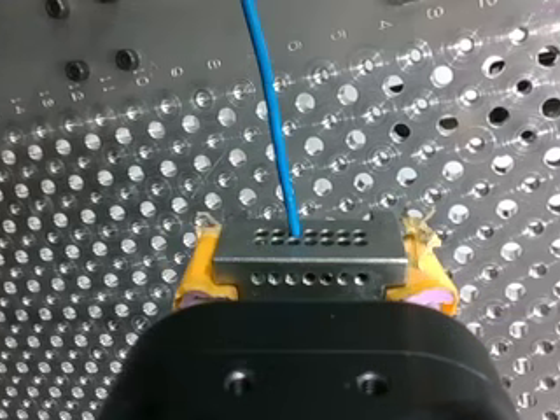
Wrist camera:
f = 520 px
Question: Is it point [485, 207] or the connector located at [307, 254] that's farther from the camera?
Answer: point [485, 207]

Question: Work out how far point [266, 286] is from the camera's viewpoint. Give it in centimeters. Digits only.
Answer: 11.7

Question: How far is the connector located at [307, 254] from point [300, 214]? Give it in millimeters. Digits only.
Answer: 148

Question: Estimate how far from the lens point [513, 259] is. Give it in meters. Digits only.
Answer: 0.234

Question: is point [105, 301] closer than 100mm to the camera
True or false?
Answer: False

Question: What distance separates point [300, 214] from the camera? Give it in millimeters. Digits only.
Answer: 261

